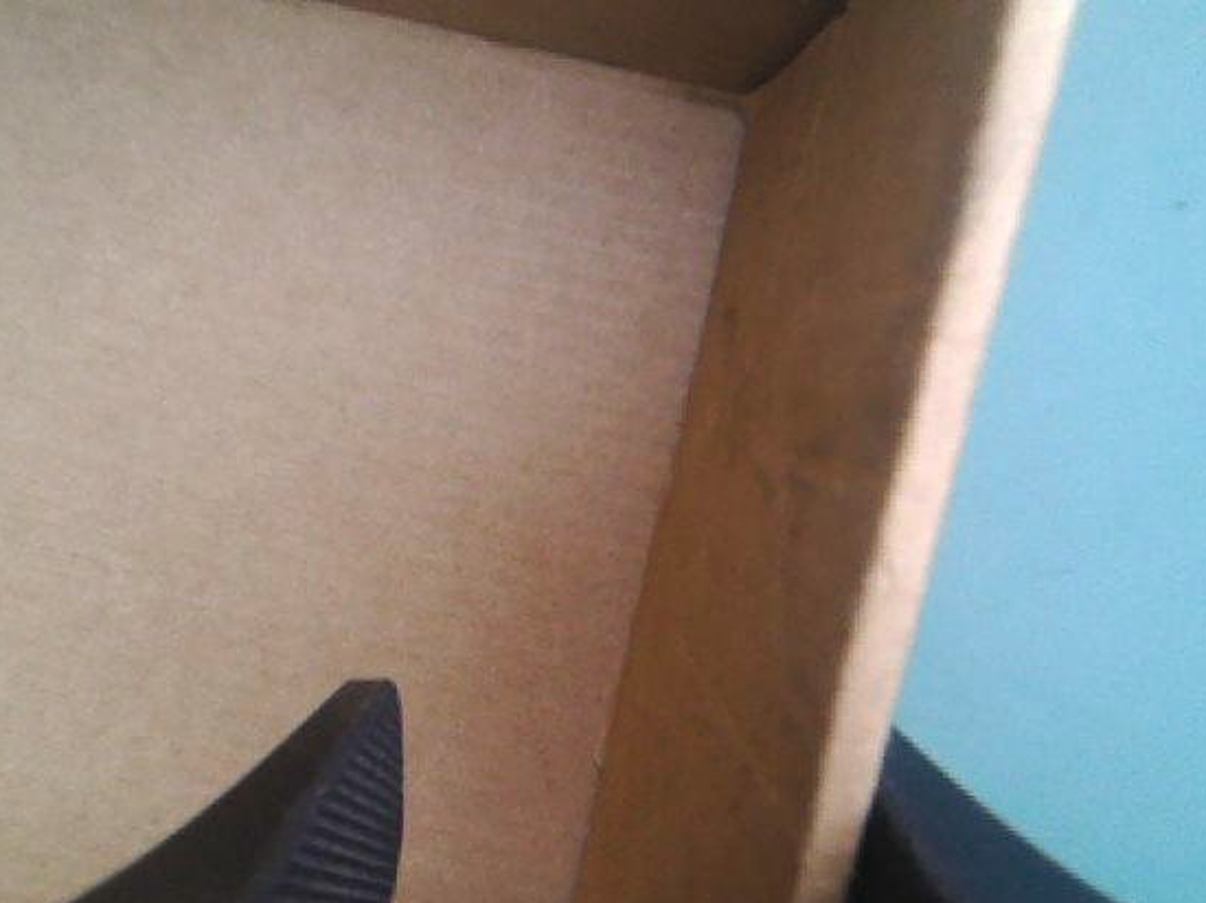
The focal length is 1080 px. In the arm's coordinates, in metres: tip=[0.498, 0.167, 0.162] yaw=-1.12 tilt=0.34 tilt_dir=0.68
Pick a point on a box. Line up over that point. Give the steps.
Box: pixel (522, 382)
Spot straight below the gripper: (621, 649)
Error right in the image ≈ -0.018 m
Error up in the image ≈ 0.047 m
Image right, in the arm's axes = (cos(yaw), sin(yaw)) = (cos(-1.12), sin(-1.12)) = (0.436, -0.900)
Image up, in the arm's axes = (-sin(yaw), cos(yaw)) = (0.900, 0.436)
Move = error right · image right + error up · image up = -0.018 · (0.436, -0.900) + 0.047 · (0.900, 0.436) = (0.034, 0.037) m
Goal = tip + move = (0.498, 0.167) + (0.034, 0.037) = (0.532, 0.204) m
Distance to move = √(0.034² + 0.037²) = 0.050 m
Lined up to begin with (within 0.02 m)? 0.050 ≥ 0.02, so no
